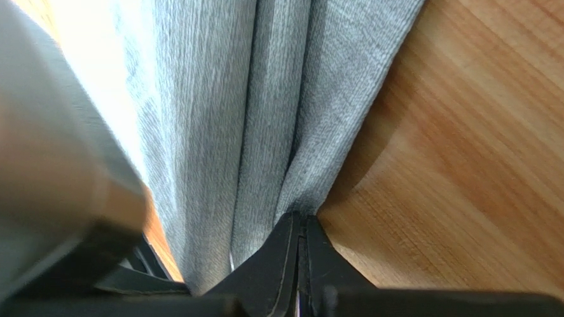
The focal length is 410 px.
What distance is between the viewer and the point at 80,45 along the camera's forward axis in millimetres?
275

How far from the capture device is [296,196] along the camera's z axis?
134mm

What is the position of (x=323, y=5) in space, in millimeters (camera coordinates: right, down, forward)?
(11, -40, 109)

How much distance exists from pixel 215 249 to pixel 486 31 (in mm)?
116

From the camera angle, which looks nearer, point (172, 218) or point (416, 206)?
point (416, 206)

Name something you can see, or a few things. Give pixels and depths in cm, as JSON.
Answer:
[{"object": "napkin", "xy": [280, 61], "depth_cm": 11.8}]

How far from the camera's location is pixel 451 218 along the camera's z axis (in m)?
0.103

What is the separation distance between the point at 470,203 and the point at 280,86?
0.061m

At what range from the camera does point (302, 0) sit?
110 mm

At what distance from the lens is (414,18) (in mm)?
93

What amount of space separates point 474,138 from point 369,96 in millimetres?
29

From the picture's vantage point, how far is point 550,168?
3.16 inches

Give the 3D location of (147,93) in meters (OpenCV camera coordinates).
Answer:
(-0.056, -0.027, 0.175)

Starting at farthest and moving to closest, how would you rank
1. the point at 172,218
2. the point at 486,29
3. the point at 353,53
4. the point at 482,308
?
the point at 172,218 → the point at 353,53 → the point at 486,29 → the point at 482,308

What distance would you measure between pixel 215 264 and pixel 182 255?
0.043ft

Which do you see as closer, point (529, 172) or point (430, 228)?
point (529, 172)

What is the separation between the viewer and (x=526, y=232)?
0.088m

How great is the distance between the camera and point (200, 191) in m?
0.142
